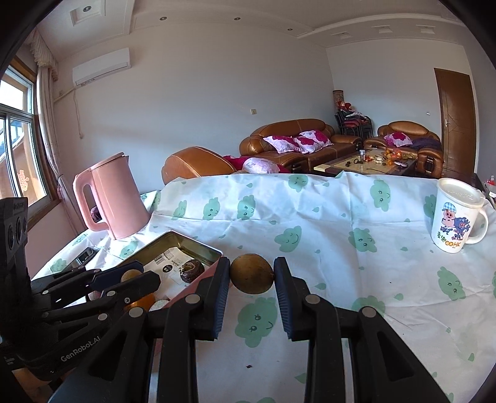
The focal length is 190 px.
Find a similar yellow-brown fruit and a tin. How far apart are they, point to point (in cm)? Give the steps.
Similar yellow-brown fruit: at (252, 276), depth ~ 10.8 cm
Tin: at (198, 245), depth ~ 27.7 cm
Offset in the image plane ~ 7.9 cm
Depth offset = 27.7 - 10.8 = 16.9 cm
Distance = sqrt(offset in the image plane**2 + depth offset**2) = sqrt(7.9**2 + 16.9**2) = 18.7 cm
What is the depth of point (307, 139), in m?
2.69
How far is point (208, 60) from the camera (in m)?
2.08
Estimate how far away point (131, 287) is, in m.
0.12
